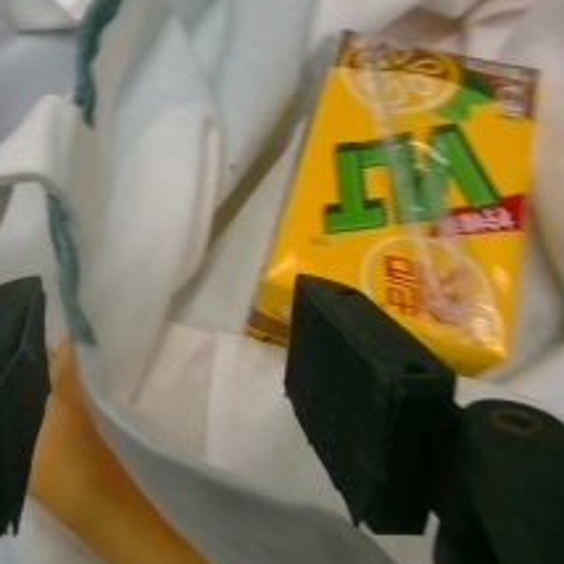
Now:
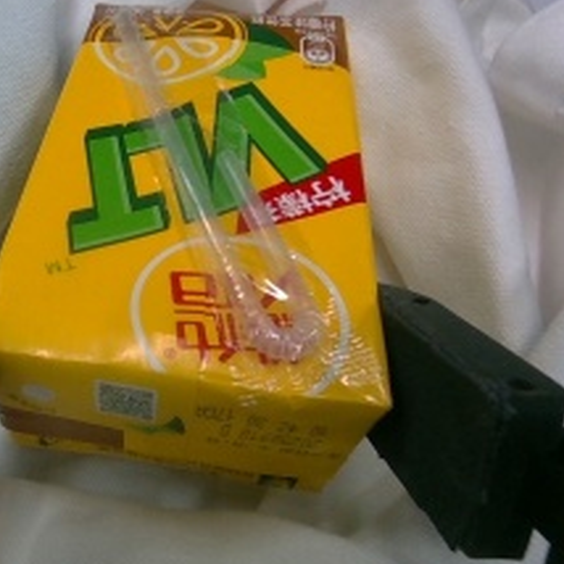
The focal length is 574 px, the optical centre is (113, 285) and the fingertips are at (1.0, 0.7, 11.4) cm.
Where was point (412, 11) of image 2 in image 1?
out of view
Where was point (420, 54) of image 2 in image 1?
out of view
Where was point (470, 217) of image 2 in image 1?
out of view
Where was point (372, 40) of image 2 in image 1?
[558, 52]
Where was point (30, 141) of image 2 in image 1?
[279, 109]
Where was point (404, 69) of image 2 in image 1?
out of view
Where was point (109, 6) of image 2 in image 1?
[355, 33]
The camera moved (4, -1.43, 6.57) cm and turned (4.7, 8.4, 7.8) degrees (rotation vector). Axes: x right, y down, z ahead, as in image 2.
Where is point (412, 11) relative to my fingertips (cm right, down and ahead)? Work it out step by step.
Same point in image 1: out of view, so can't triangulate
Depth ≈ 13.9 cm
Right of the camera = (x - centre x) * depth / focal length = (412 - 113) * 13.9 / 574 = 7.2 cm
Down from the camera = (y - centre y) * depth / focal length = (11 - 285) * 13.9 / 574 = -6.6 cm
Offset = (right, down, depth) - fingertips = (7.2, -6.6, 13.9) - (1.0, 0.7, 11.4) = (6.2, -7.3, 2.5) cm
Is that point where the fingertips would close? no
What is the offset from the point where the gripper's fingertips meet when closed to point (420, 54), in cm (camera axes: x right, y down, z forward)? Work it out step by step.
Same point in image 1: out of view, so can't triangulate
Depth ≈ 13.8 cm
Right of the camera = (x - centre x) * depth / focal length = (420 - 113) * 13.8 / 574 = 7.4 cm
Down from the camera = (y - centre y) * depth / focal length = (54 - 285) * 13.8 / 574 = -5.6 cm
Offset = (right, down, depth) - fingertips = (7.4, -5.6, 13.8) - (1.0, 0.7, 11.4) = (6.4, -6.3, 2.4) cm
Is that point where the fingertips would close? no
